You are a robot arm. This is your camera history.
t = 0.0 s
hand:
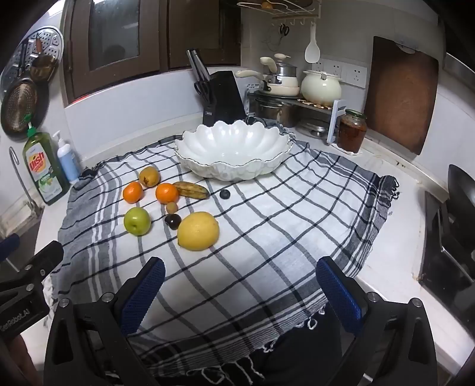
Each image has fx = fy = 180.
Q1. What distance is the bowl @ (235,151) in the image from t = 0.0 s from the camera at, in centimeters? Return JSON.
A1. {"answer_cm": 50.1}

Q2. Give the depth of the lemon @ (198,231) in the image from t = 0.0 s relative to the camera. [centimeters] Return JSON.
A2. {"answer_cm": 24.2}

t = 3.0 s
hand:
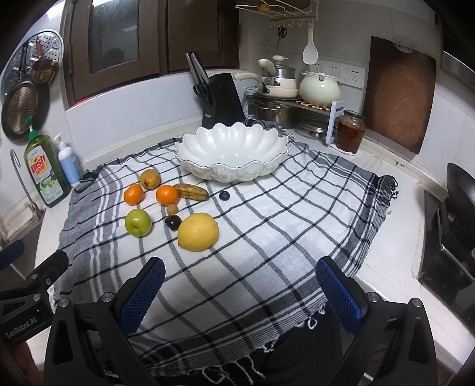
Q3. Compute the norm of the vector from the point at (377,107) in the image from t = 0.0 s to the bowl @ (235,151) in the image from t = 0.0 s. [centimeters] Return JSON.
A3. {"answer_cm": 56.1}

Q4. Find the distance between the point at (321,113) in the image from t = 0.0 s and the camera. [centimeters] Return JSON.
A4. {"answer_cm": 68.0}

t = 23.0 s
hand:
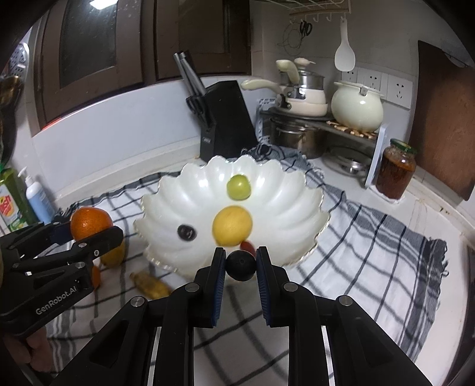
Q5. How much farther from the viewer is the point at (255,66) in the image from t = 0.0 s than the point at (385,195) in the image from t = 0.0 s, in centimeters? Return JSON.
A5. {"answer_cm": 32.1}

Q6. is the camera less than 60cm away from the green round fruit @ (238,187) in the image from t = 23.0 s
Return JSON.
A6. {"answer": true}

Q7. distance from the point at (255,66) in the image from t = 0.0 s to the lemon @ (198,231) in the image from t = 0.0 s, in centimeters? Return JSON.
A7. {"answer_cm": 82.1}

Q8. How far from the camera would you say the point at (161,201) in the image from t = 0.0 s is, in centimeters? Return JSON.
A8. {"answer_cm": 32.3}

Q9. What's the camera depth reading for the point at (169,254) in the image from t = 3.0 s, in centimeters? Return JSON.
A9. {"answer_cm": 26.3}

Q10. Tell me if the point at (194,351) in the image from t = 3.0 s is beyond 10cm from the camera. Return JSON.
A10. {"answer": true}

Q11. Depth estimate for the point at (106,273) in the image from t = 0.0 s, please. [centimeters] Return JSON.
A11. {"answer_cm": 21.8}

